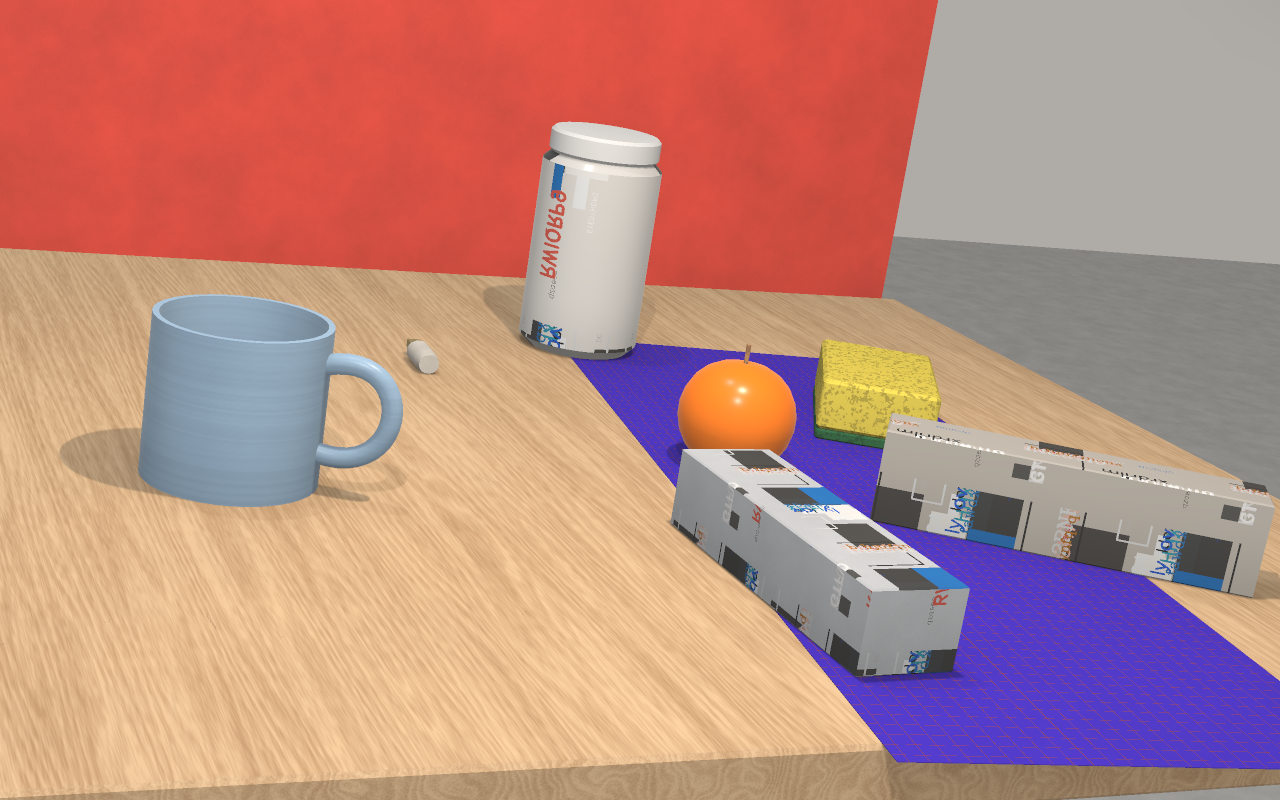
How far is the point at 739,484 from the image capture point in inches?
35.38

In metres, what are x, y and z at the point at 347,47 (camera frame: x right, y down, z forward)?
(-0.202, -0.244, 1.361)

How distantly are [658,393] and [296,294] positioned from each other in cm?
26.2

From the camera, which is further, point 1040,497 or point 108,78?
point 108,78

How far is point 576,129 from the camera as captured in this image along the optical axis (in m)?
1.212

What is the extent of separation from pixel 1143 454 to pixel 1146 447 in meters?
0.019

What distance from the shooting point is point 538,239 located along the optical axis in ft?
4.003

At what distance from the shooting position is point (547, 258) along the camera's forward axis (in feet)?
3.983

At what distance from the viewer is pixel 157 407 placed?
0.883m

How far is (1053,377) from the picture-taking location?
15.513 ft

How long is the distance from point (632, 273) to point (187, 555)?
0.463m

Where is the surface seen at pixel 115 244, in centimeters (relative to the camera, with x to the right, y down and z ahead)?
(-35.7, -10.6, 134.0)

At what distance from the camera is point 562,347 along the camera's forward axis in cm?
122.0

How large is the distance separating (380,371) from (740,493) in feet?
0.567

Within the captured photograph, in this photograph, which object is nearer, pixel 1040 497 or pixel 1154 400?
pixel 1040 497

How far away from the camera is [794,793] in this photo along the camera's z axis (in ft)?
2.408

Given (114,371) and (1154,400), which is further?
(1154,400)

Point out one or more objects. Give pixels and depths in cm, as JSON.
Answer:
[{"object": "mug", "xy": [248, 401], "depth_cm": 87.1}]
